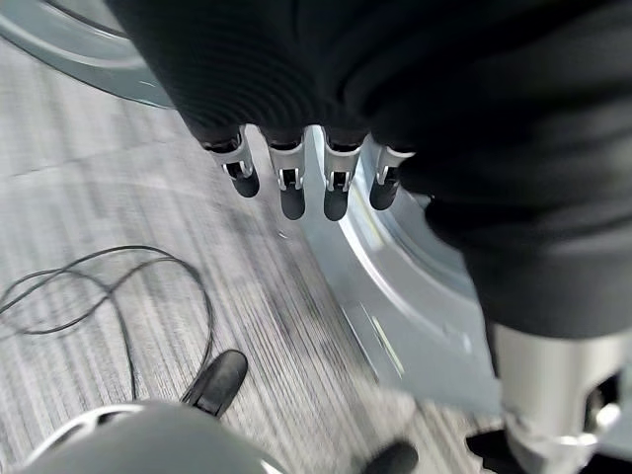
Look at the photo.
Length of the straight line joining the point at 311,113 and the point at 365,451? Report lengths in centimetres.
Approx. 61.0 centimetres.
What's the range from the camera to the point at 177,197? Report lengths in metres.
Approx. 0.581 metres.
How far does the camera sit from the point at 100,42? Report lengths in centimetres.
Approx. 28.1 centimetres.
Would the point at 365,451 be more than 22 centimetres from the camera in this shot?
Yes.
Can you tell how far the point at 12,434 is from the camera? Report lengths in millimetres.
Approx. 425 millimetres.
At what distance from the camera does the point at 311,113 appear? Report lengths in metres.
Approx. 0.079 metres.
